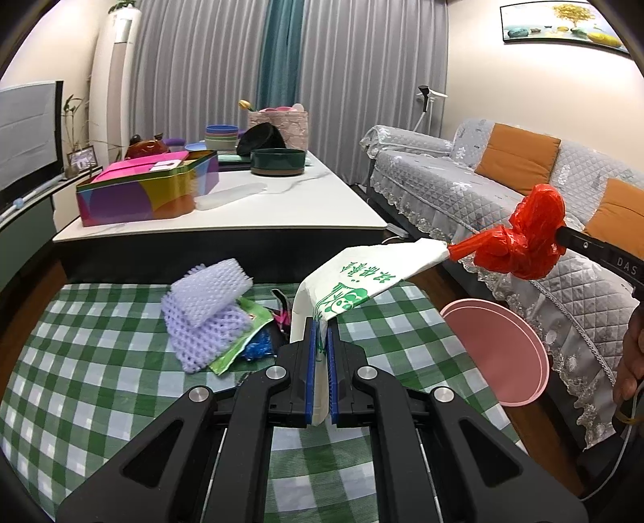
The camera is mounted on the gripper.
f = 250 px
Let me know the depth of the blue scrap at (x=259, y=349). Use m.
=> 0.252 m
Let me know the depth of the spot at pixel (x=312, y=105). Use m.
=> 1.815 m
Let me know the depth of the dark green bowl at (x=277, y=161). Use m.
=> 0.555 m
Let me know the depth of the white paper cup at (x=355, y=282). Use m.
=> 0.124 m
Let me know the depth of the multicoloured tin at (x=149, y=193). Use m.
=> 0.291 m
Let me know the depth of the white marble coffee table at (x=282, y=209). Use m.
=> 0.374 m
